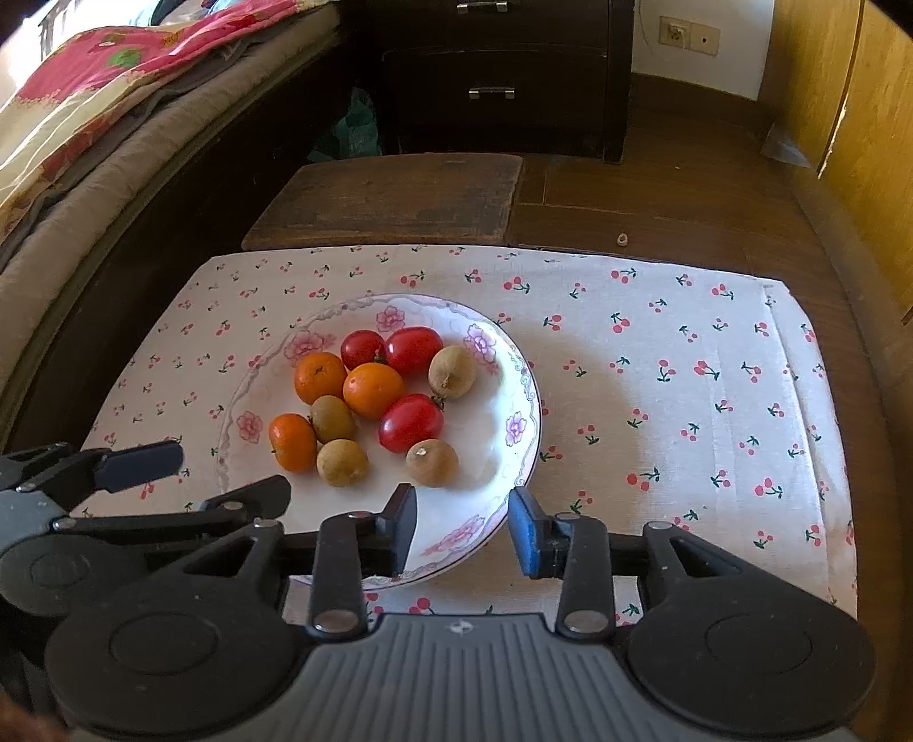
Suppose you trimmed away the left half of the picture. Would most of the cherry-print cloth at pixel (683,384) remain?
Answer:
yes
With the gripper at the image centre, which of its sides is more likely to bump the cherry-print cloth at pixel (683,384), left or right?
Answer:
right
